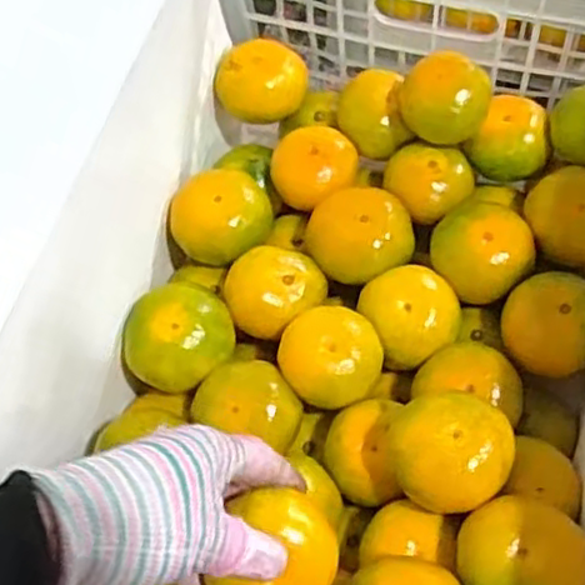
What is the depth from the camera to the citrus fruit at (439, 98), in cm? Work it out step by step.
Edges: (397, 95), (492, 94)
True size parallel to the image plane ≈ 6.7 cm
Size in pixels = √((492 − 397)² + (95 − 94)²) = 95 px
Focal length ≈ 800 px
Distance = focal length × true size ÷ size in pixels = 800 × 6.7 ÷ 95 = 56.4 cm
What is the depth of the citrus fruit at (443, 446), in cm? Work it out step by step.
Edges: (388, 451), (515, 451)
True size parallel to the image plane ≈ 7.1 cm
Size in pixels = 515 − 388 = 127 px
Distance = focal length × true size ÷ size in pixels = 800 × 7.1 ÷ 127 = 44.7 cm
